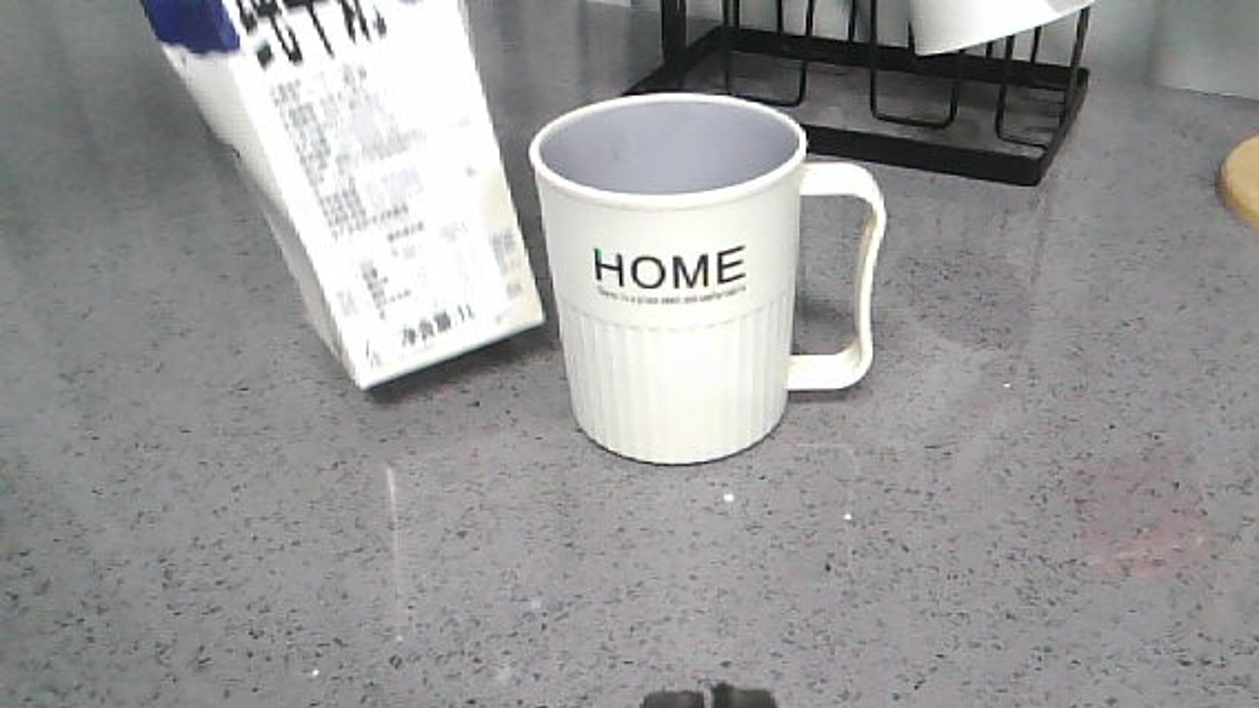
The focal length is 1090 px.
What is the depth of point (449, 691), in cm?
29.5
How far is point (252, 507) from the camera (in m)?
0.358
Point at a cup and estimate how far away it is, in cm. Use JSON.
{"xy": [633, 271], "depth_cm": 32.0}
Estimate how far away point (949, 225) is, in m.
0.501
